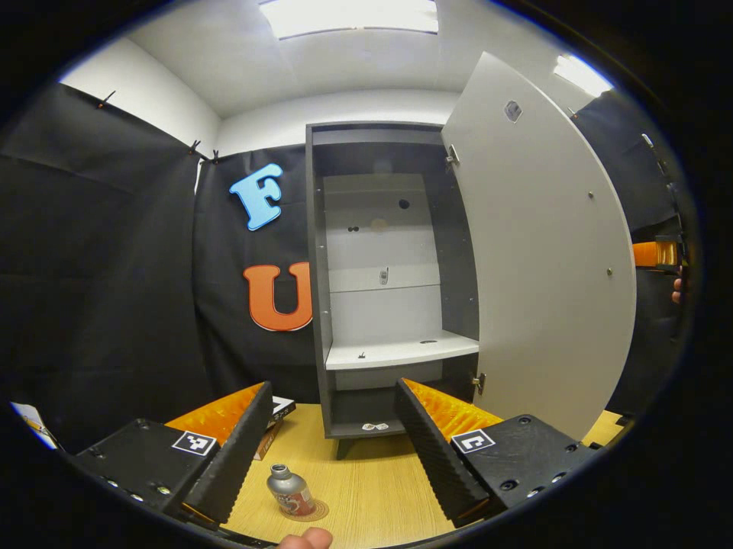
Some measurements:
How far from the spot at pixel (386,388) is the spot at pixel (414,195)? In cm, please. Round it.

71

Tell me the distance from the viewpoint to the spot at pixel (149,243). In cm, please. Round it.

64

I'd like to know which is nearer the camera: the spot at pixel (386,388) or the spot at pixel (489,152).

spot at pixel (489,152)

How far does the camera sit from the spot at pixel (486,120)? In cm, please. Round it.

34

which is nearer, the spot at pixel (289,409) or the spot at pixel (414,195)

spot at pixel (289,409)

